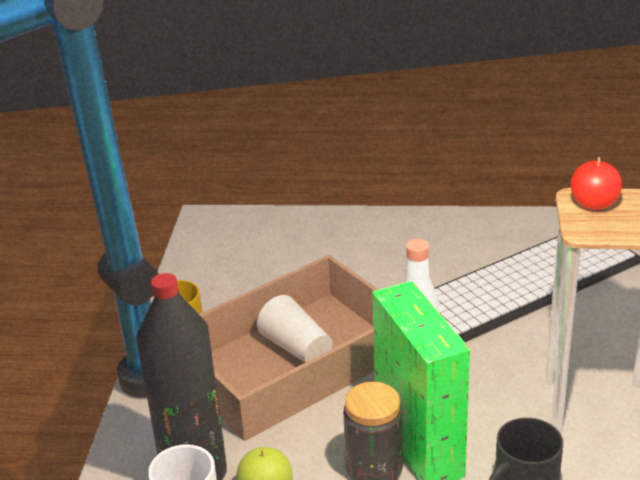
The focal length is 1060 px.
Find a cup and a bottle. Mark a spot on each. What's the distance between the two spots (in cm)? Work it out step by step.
Cup: pixel (292, 329), depth ~ 155.7 cm
Bottle: pixel (180, 374), depth ~ 126.8 cm
Offset in the image plane ~ 13.0 cm
Depth offset = 155.7 - 126.8 = 28.9 cm
Distance = sqrt(offset in the image plane**2 + depth offset**2) = sqrt(13.0**2 + 28.9**2) = 31.7 cm
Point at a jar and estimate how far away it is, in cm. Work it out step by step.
Location: (373, 432)
Edges: (344, 432), (401, 430)
Span in pixels = sqrt((401 - 344)**2 + (432 - 430)**2) = 57 px
Actual span ~ 7.2 cm
Depth = focal length * actual span / span in pixels = 1060 * 7.2 / 57 = 133.9 cm
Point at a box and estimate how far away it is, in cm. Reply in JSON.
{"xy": [424, 379], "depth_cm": 126.8}
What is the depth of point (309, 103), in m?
3.702
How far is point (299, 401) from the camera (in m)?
1.490
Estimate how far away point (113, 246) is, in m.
1.411
